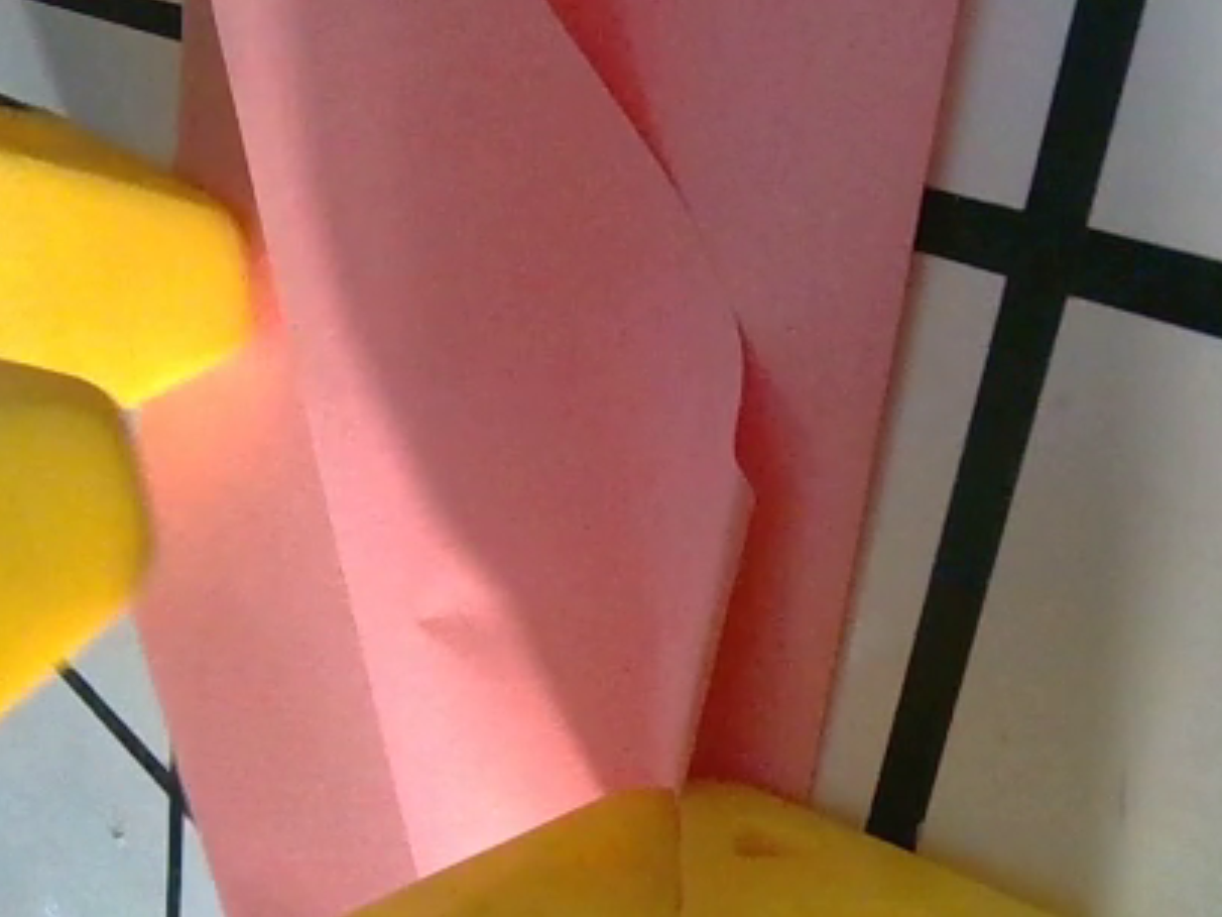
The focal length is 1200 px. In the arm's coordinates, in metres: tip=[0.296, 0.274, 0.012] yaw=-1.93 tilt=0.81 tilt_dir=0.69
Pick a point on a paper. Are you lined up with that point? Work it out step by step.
Paper: at (530, 276)
Spot straight below the gripper: (699, 838)
Offset right in the picture ≈ -0.011 m
Offset up in the picture ≈ 0.045 m
Picture right, in the arm's axes = (cos(yaw), sin(yaw)) = (cos(-1.93), sin(-1.93)) = (-0.352, -0.936)
Picture up, in the arm's axes = (-sin(yaw), cos(yaw)) = (0.936, -0.352)
Move = offset right × picture right + offset up × picture up = -0.011 × (-0.352, -0.936) + 0.045 × (0.936, -0.352) = (0.046, -0.006) m
Target = tip + move = (0.296, 0.274) + (0.046, -0.006) = (0.342, 0.268) m
Distance to move = √(0.046² + (-0.006)²) = 0.046 m
Lined up (within 0.02 m)? 0.046 ≥ 0.02, so no
